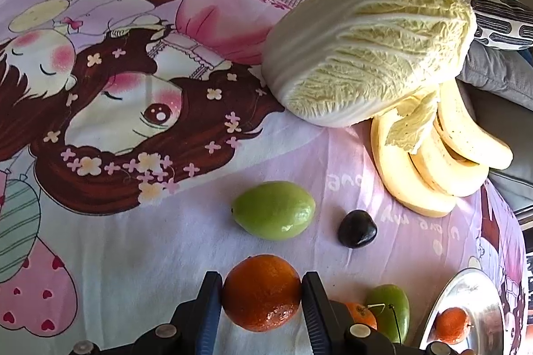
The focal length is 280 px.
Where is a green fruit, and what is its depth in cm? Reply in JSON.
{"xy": [276, 209], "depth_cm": 16.8}
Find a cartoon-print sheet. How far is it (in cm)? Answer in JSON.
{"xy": [86, 124], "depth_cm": 16.4}
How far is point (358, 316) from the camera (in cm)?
16.8
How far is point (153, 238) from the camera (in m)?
0.161
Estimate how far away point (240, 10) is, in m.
0.264
